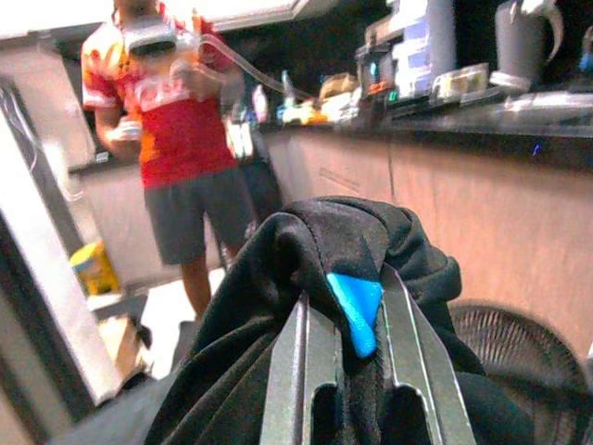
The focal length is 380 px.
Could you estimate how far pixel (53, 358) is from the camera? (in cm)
85.1
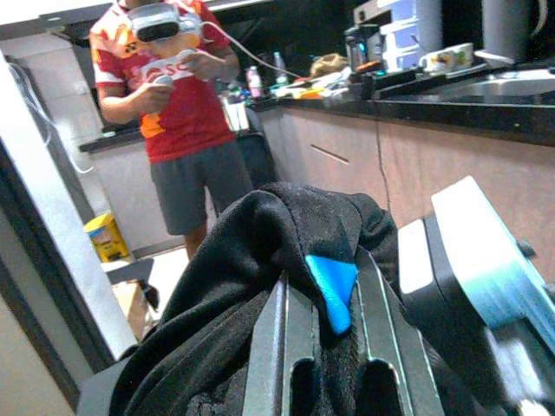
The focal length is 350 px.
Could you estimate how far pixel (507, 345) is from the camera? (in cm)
8.0
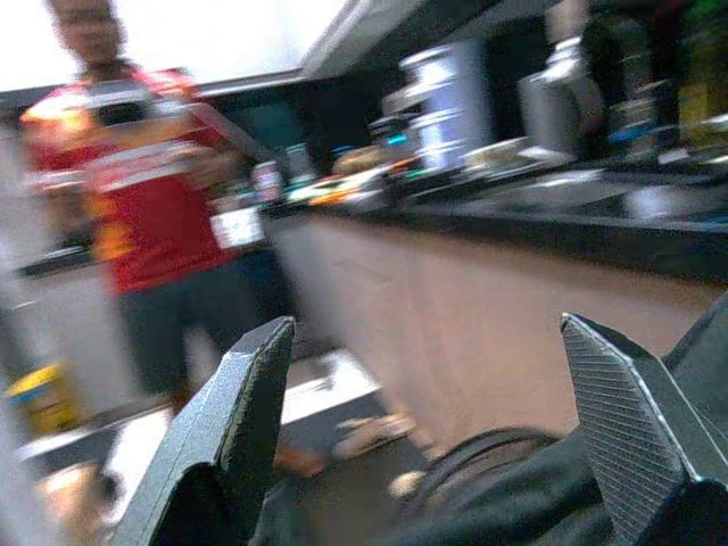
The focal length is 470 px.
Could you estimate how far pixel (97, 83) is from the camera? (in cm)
101.9
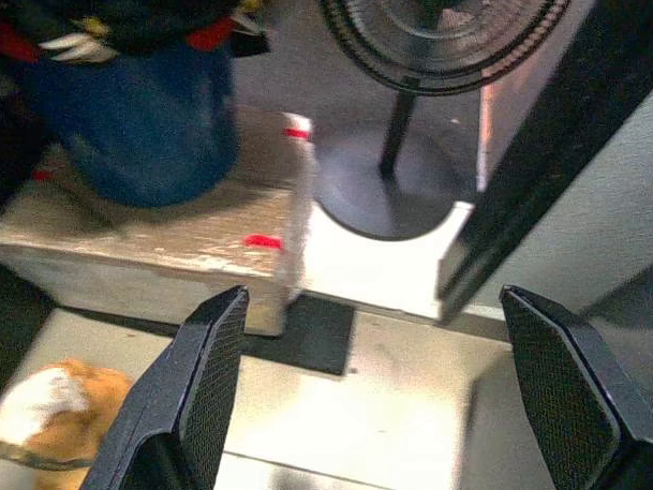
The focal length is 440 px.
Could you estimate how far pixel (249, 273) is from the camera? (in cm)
52.7
